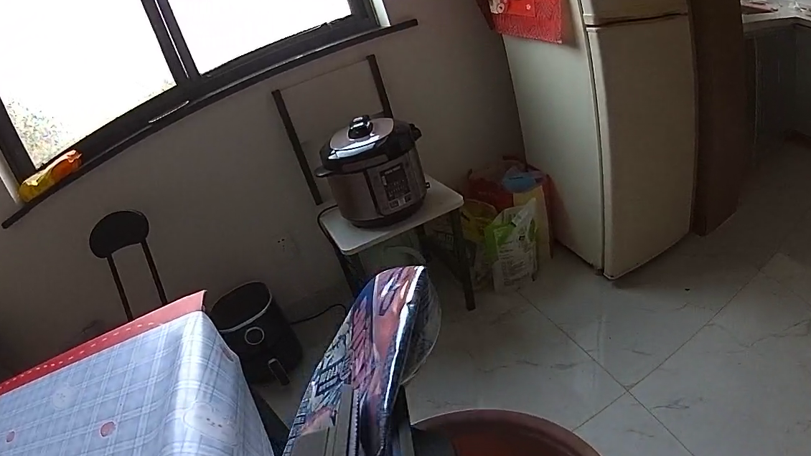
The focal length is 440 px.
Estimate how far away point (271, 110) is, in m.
1.346
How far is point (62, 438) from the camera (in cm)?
48.3
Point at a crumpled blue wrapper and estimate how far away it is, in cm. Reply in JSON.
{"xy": [376, 374], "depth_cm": 11.7}
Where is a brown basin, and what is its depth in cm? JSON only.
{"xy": [541, 453], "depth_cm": 34.9}
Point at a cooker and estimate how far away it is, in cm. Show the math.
Pixel: (369, 170)
Edge pixels: (364, 116), (377, 227)
Size in the image = sqrt((377 - 364)^2 + (227 - 116)^2) = 112 px
Actual size ≈ 31.8 cm
Distance from the camera = focal length * actual size / size in the image = 440 * 31.8 / 112 = 124.9 cm
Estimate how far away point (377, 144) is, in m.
1.120
